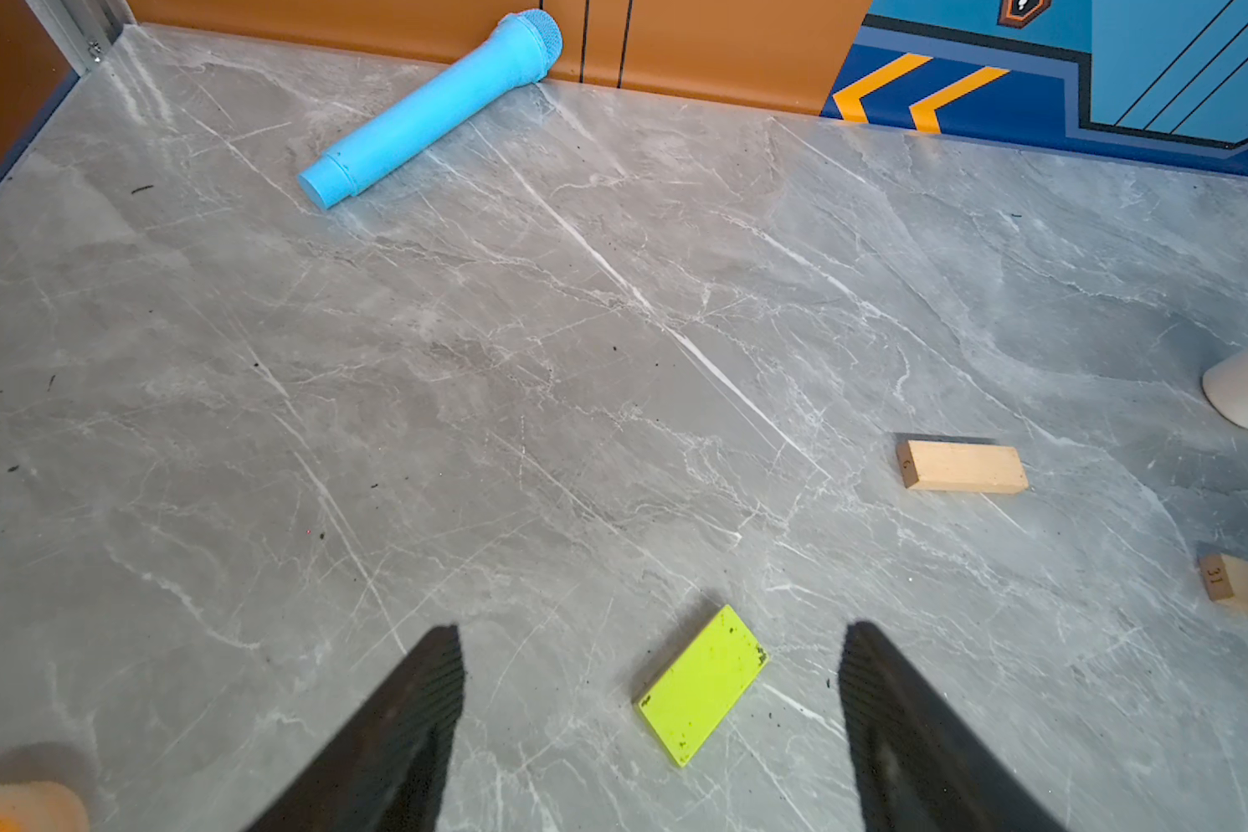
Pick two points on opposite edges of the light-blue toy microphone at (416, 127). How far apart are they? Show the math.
Actual size ~ 22.7 cm
Edges: (316, 203), (555, 23)
Apparent size = sqrt((555 - 316)**2 + (203 - 23)**2) = 299 px
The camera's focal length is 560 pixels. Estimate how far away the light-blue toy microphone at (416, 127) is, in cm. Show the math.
Depth = focal length * actual size / apparent size = 560 * 22.7 / 299 = 42.5 cm
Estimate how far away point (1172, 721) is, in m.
0.302
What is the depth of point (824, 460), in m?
0.343
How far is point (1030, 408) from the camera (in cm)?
39.6
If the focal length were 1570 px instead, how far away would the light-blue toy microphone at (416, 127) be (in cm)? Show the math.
Depth = focal length * actual size / apparent size = 1570 * 22.7 / 299 = 119.2 cm
